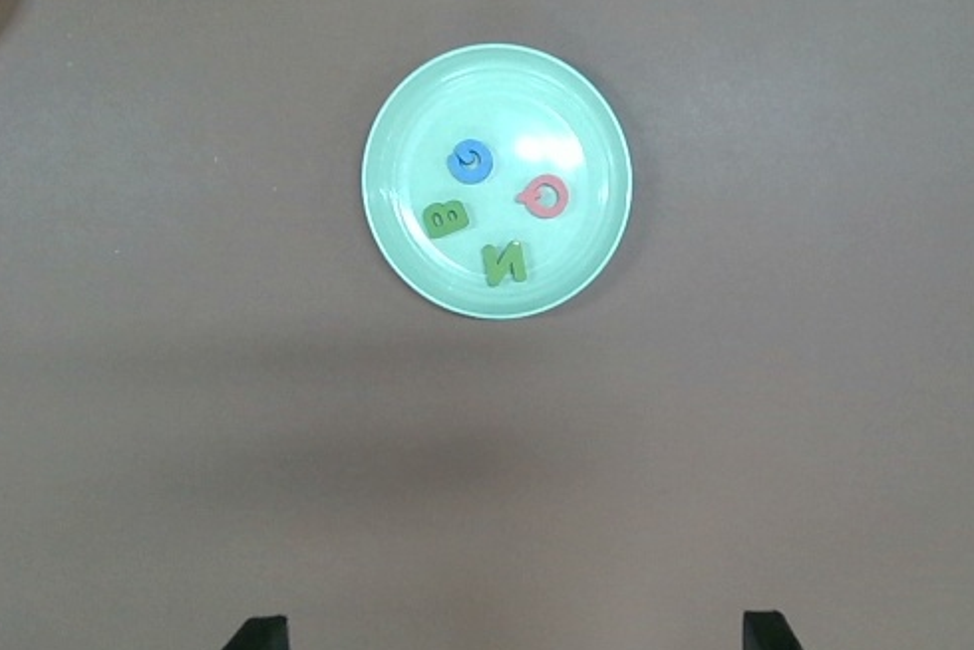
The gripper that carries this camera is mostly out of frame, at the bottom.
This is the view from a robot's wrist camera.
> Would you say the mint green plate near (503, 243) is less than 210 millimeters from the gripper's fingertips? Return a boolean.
False
